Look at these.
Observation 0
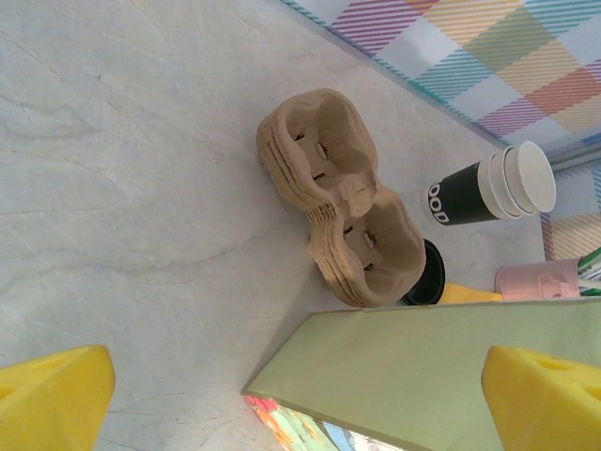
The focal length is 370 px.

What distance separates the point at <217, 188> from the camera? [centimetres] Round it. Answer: Approximately 36 cm
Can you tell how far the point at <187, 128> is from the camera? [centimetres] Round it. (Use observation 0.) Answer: Approximately 36 cm
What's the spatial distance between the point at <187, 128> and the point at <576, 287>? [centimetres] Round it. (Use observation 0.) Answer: Approximately 54 cm
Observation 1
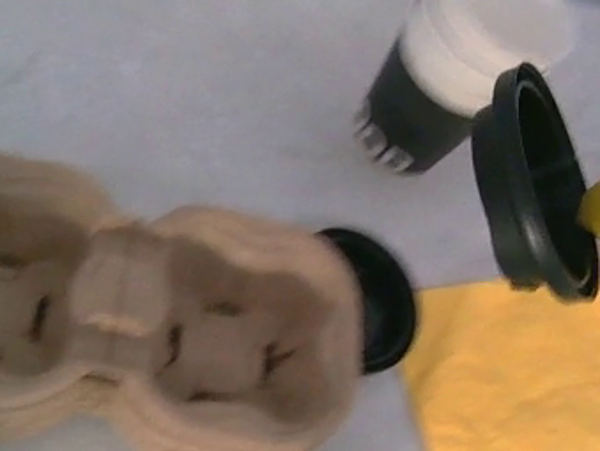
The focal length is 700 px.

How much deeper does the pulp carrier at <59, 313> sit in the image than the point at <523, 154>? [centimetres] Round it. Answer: Approximately 5 cm
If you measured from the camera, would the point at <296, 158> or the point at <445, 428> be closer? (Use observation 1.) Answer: The point at <445, 428>
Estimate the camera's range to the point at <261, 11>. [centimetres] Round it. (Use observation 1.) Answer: Approximately 53 cm
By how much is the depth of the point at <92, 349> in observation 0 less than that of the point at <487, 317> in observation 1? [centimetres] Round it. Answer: 38 cm
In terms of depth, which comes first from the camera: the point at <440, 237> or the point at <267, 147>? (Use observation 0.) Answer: The point at <267, 147>
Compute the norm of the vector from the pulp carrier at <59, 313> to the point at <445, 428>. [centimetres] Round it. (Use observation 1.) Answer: Approximately 24 cm
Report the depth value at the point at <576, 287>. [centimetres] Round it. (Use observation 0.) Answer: Approximately 50 cm
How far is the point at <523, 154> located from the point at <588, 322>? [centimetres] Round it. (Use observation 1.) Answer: Approximately 31 cm
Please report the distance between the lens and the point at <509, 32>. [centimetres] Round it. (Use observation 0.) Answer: Approximately 51 cm
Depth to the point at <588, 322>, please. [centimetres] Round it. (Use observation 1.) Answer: Approximately 49 cm
